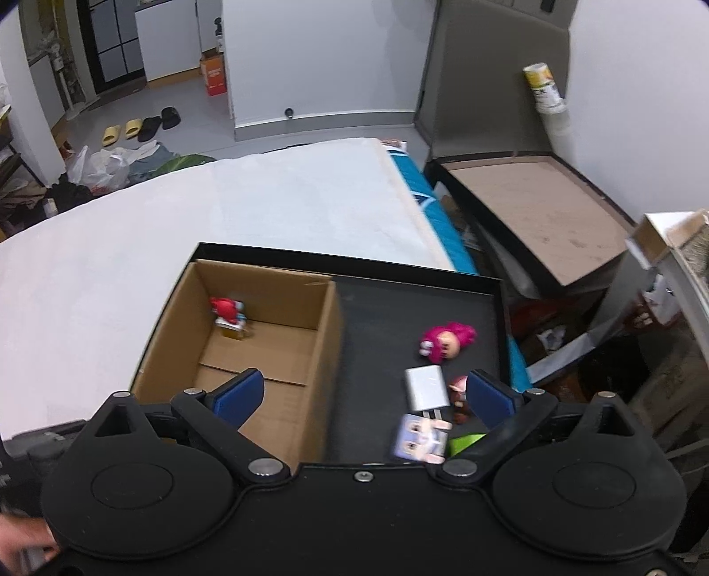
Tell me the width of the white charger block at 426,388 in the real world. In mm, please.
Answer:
43 mm.
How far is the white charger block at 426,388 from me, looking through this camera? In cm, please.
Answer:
33.2 cm.
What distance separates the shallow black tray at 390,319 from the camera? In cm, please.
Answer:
39.9 cm.
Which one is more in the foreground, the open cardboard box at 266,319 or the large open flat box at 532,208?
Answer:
The open cardboard box.
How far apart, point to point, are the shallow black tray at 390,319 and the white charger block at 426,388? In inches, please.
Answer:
3.9 in.
